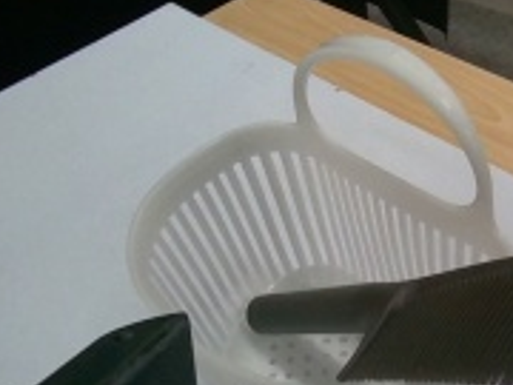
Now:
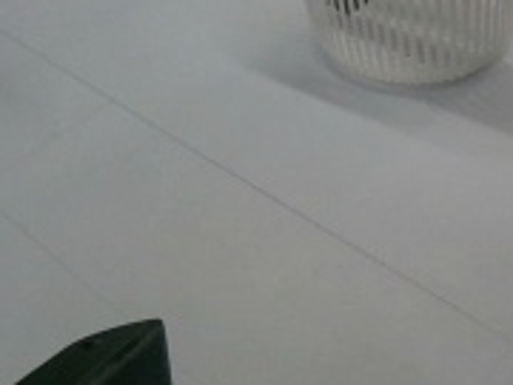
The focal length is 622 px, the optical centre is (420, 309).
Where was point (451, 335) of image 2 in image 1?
out of view
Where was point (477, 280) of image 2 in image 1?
out of view
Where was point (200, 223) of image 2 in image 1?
out of view
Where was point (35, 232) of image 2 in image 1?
out of view
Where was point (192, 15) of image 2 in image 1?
[76, 292]
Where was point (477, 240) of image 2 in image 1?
out of view
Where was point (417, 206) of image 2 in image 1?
out of view
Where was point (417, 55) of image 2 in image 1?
out of view
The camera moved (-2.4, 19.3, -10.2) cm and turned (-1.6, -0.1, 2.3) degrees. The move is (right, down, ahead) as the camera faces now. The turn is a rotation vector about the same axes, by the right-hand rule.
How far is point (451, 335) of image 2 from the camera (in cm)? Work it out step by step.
In image 1: out of view, so can't triangulate
Depth: about 26.0 cm
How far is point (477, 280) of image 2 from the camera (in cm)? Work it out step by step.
In image 1: out of view, so can't triangulate
Depth: about 27.5 cm
